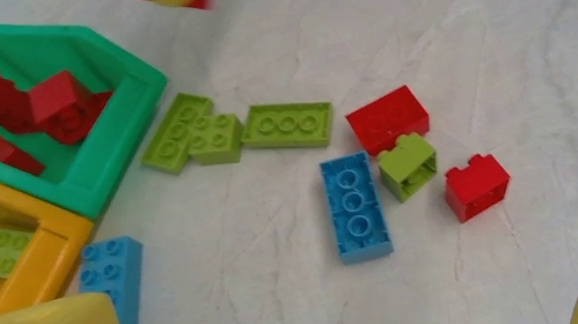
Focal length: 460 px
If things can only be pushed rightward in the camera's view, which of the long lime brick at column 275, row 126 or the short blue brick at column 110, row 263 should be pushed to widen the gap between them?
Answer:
the long lime brick
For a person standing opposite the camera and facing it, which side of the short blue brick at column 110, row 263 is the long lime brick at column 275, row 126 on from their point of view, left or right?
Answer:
left
